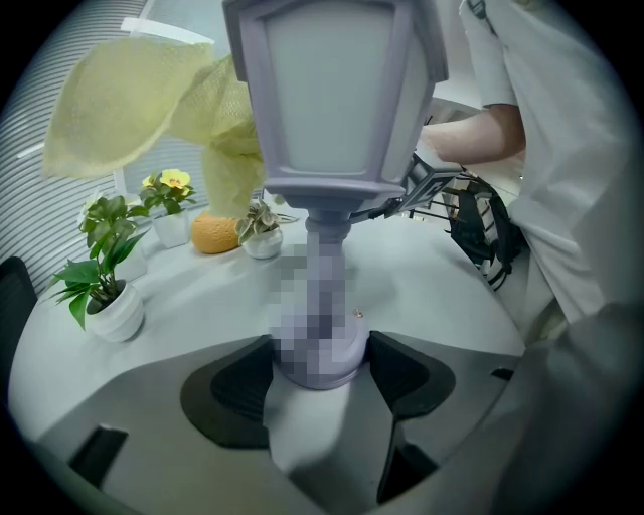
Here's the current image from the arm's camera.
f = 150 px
Prompt: If I'm looking through this camera, how far away is the surface at (346,350) in m? Answer in a sentence.
Response: The camera is separated from the surface at (346,350) by 0.084 m.

Prompt: Relative to the camera, is the surface at (279,379) nearer than the surface at (330,161)?
Response: No.

Prompt: Range to the surface at (371,263) in m? Answer in a sentence.
Response: The surface at (371,263) sits 0.221 m from the camera.

